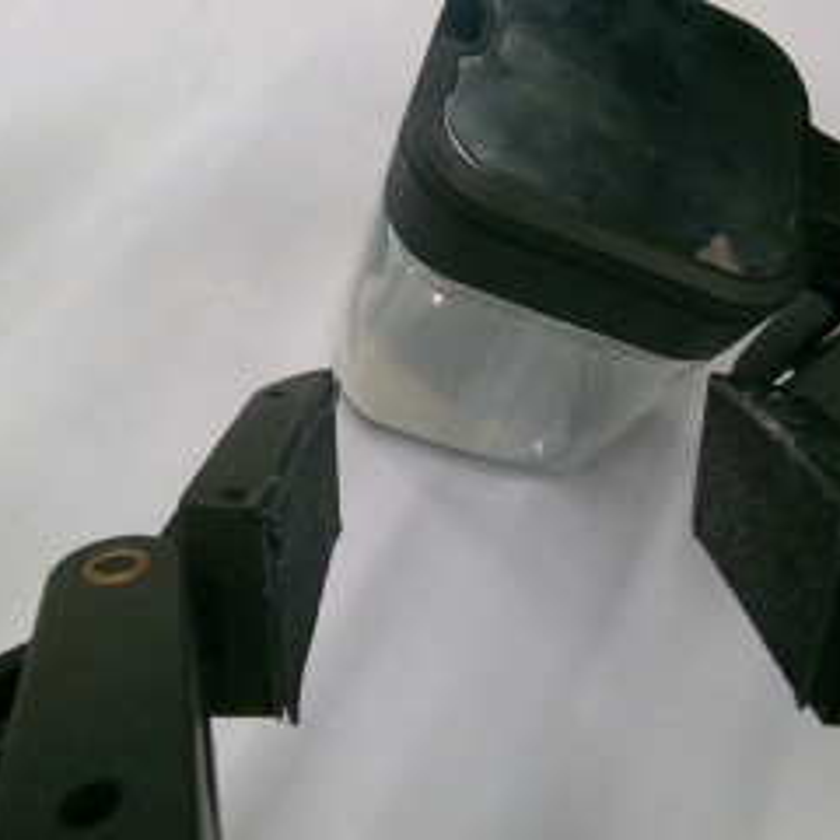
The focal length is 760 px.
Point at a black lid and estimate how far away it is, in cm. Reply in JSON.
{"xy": [596, 180], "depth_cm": 12.3}
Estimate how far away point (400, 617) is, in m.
0.17
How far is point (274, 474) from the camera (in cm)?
7.9
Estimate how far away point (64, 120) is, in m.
0.20
